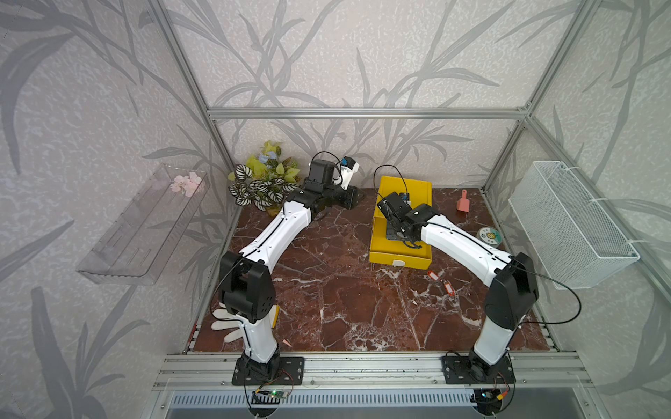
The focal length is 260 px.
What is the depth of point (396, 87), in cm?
91.3
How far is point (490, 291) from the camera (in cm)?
47.9
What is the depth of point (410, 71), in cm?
87.0
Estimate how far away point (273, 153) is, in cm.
100.4
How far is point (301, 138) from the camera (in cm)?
106.9
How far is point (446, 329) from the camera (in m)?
0.830
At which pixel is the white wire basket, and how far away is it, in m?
(594, 251), 0.589 m
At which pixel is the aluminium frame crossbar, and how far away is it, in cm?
(214, 114), 95.2 cm
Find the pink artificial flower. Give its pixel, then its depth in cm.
(188, 184), 78.2 cm
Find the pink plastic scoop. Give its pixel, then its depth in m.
(463, 204), 1.156 m
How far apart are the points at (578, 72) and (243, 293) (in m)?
1.094
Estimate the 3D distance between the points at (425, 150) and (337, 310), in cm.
74.9
